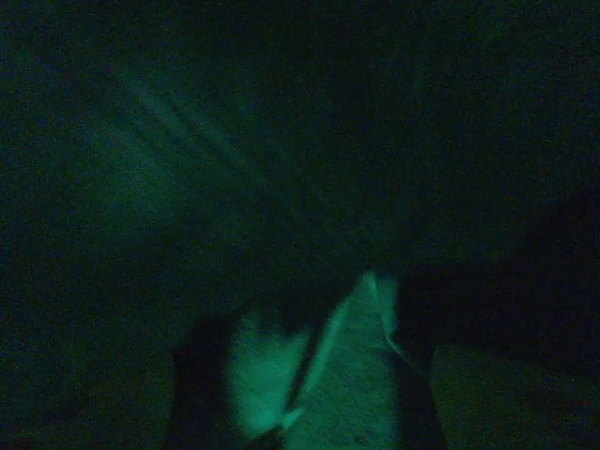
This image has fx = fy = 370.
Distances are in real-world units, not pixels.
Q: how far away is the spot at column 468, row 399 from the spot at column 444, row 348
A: 1.4cm
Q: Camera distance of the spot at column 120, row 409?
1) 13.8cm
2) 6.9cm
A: 2
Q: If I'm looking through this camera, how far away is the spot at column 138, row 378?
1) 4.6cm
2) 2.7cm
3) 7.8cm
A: 3
